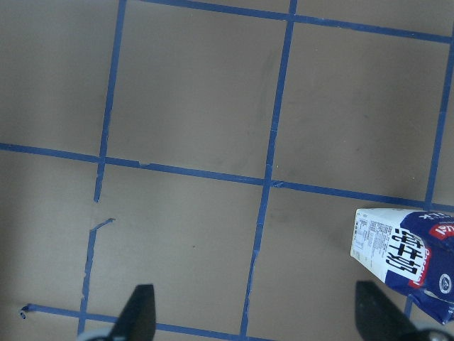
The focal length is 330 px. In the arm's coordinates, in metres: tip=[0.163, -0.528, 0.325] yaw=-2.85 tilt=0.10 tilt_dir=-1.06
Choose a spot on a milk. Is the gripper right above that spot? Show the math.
Milk: pixel (408, 252)
Where the gripper would land: (242, 211)
Offset right in the image ≈ 0.180 m
Offset up in the image ≈ -0.033 m
Image right, in the arm's axes = (cos(yaw), sin(yaw)) = (cos(-2.85), sin(-2.85)) = (-0.958, -0.287)
Image up, in the arm's axes = (-sin(yaw), cos(yaw)) = (0.287, -0.958)
Move = offset right * image right + offset up * image up = 0.180 * (-0.958, -0.287) + (-0.033) * (0.287, -0.958) = (-0.182, -0.020) m
Goal = tip + move = (0.163, -0.528) + (-0.182, -0.020) = (-0.019, -0.548) m
Distance to move = sqrt((-0.182)^2 + (-0.020)^2) = 0.183 m
Lined up (within 0.02 m)? 0.183 >= 0.02, so no
